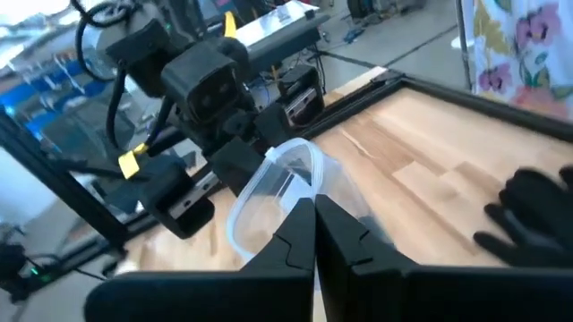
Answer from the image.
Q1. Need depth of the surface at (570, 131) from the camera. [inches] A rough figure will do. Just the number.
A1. 14

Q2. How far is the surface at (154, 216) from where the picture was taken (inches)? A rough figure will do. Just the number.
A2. 9

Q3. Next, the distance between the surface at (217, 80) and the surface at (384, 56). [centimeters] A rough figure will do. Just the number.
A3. 325

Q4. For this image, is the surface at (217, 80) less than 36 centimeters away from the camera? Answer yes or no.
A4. Yes.

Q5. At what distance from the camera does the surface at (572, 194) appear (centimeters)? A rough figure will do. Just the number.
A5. 29

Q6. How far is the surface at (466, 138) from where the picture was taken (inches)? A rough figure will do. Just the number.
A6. 18

